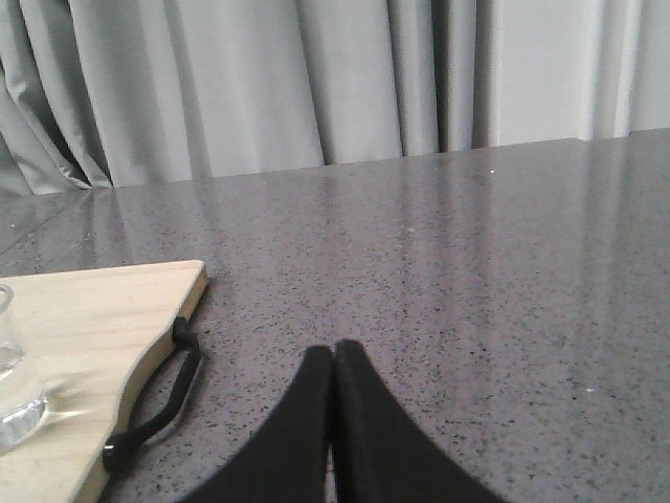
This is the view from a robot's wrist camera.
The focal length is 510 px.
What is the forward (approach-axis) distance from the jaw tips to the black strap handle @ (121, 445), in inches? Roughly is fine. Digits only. 3
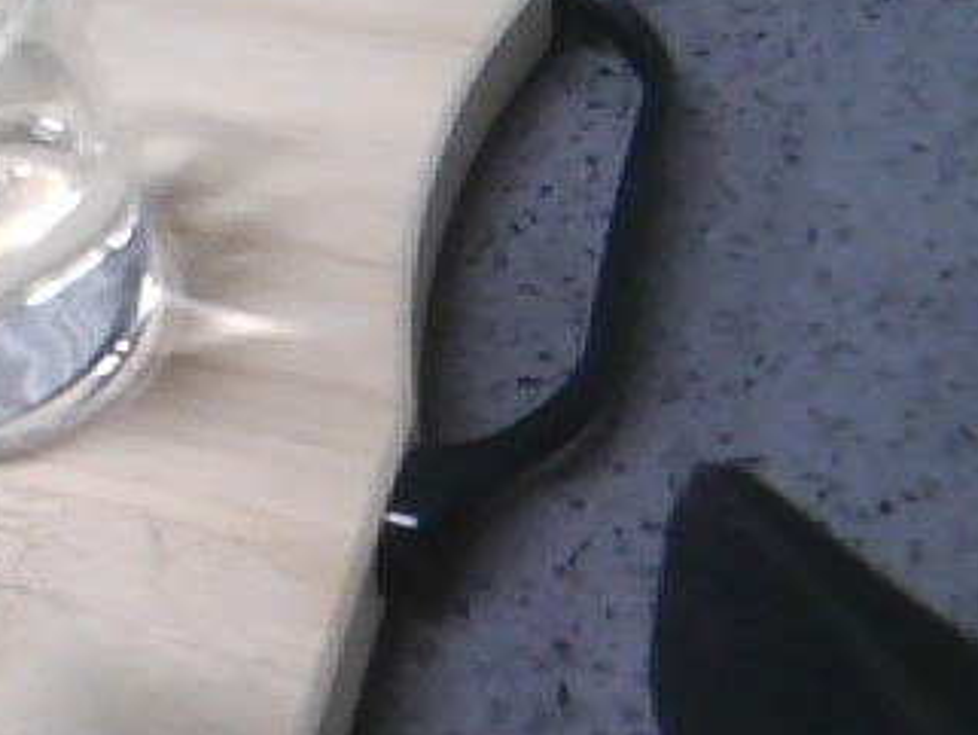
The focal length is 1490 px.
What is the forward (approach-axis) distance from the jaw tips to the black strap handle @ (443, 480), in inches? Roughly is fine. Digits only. 2
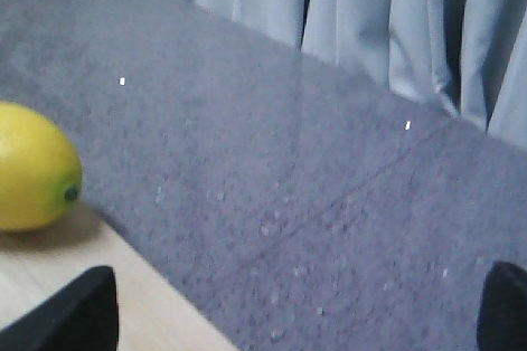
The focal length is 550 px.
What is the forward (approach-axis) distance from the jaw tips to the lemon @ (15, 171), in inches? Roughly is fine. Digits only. 6
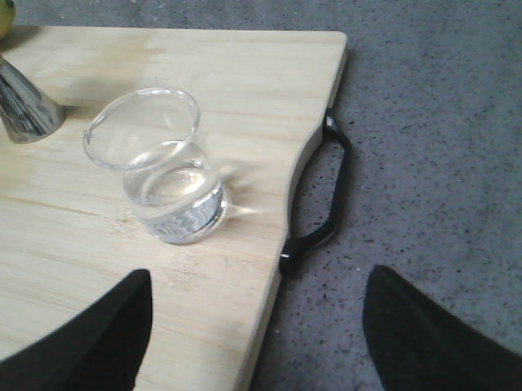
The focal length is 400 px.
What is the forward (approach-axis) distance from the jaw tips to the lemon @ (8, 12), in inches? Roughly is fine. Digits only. 11
